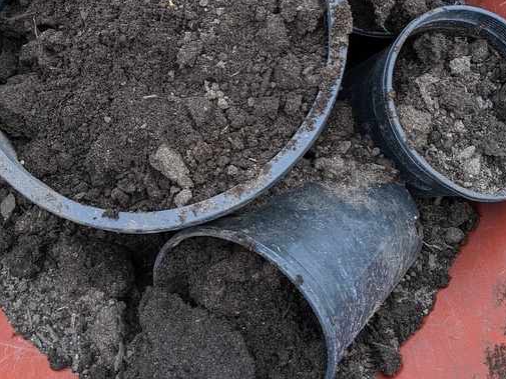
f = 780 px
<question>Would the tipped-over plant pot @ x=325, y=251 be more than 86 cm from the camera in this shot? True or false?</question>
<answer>False</answer>
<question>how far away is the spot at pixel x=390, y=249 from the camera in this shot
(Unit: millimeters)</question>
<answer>705 mm</answer>
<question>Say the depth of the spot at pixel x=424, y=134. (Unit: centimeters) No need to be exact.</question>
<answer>72 cm</answer>
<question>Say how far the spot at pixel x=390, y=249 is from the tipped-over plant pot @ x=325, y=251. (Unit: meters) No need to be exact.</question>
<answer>0.07 m</answer>
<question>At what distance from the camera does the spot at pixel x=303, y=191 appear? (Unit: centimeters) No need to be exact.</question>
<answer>72 cm</answer>
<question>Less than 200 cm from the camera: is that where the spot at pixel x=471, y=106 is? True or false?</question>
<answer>True</answer>
